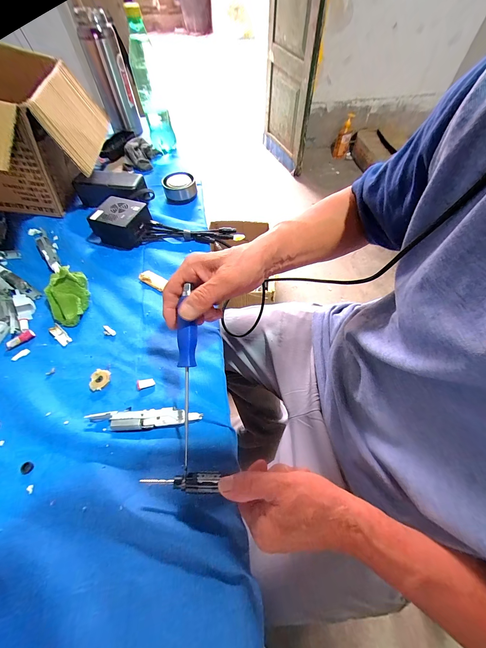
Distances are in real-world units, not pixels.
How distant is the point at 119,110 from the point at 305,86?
3.688 feet

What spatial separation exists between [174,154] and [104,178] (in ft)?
0.765

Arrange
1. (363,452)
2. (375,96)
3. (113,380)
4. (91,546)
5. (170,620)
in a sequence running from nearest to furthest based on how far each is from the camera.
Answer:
(170,620), (91,546), (363,452), (113,380), (375,96)

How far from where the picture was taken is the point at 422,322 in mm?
214

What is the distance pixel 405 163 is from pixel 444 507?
0.318 metres

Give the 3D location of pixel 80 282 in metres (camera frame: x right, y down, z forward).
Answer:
(-0.240, -0.062, 0.377)

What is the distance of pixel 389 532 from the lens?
0.665ft

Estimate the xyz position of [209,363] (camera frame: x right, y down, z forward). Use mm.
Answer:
(-44, 52, 337)

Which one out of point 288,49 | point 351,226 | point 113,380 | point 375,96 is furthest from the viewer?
point 375,96

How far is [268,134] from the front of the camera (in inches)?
66.69

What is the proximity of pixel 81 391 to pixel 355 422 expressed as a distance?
0.336 meters

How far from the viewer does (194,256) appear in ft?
0.892

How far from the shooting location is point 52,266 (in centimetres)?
42.1

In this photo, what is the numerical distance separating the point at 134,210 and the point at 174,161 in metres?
0.286

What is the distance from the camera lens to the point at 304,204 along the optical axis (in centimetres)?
161.0

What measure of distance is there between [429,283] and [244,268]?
0.168 m

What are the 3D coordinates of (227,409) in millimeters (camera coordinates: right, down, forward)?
(-19, 102, 305)

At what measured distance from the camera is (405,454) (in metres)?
0.254

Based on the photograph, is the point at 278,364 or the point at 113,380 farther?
the point at 278,364

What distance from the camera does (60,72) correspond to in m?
0.449

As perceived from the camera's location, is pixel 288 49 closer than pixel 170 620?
No

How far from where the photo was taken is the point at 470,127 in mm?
170

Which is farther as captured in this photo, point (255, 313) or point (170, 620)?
point (255, 313)
